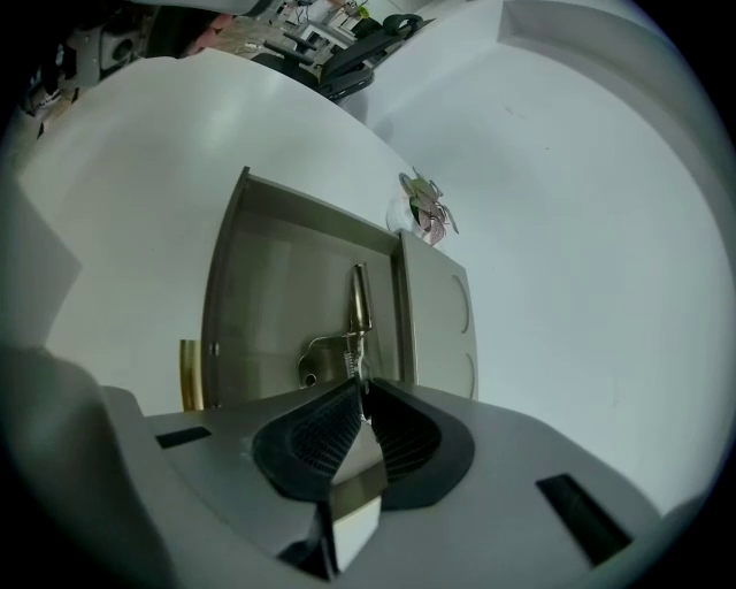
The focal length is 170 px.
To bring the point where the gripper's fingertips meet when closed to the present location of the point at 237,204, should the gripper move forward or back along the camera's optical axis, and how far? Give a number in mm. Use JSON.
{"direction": "back", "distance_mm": 26}

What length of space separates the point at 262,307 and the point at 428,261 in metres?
0.166

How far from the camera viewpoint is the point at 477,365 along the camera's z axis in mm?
251

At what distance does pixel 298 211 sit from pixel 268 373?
0.119 metres

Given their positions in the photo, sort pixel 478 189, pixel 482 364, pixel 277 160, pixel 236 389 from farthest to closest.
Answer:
pixel 478 189 → pixel 482 364 → pixel 277 160 → pixel 236 389

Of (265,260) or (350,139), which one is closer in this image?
(265,260)

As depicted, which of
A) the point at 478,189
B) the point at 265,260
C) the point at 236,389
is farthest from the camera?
the point at 478,189

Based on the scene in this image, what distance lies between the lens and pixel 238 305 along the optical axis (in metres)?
0.099

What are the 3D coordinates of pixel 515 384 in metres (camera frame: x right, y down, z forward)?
(0.230, 0.143, 0.198)

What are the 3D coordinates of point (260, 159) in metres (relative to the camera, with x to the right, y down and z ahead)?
(-0.103, -0.128, 0.127)

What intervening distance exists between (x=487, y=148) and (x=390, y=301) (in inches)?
17.30

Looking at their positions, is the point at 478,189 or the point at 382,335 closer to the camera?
the point at 382,335

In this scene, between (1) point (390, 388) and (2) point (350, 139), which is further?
(2) point (350, 139)

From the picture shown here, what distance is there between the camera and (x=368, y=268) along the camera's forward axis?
7.07 inches

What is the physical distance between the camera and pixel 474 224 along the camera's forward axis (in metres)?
0.301

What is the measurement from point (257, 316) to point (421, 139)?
0.685 meters

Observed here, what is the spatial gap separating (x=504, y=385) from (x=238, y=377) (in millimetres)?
337

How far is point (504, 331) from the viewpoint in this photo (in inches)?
9.14

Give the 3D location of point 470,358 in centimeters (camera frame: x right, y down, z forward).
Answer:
(15.4, 9.8, 22.4)

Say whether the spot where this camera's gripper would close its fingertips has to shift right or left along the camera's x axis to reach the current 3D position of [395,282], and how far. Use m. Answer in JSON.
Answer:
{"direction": "right", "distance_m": 0.040}

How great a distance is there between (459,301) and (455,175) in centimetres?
33.2

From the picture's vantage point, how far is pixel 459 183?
13.23 inches

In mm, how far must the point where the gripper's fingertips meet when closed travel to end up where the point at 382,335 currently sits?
70

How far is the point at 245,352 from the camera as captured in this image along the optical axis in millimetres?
96

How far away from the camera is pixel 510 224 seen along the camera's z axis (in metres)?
0.247

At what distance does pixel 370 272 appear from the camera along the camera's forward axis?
0.181 m

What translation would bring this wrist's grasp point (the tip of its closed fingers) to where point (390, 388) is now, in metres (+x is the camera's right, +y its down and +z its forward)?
(0.020, 0.002, -0.016)
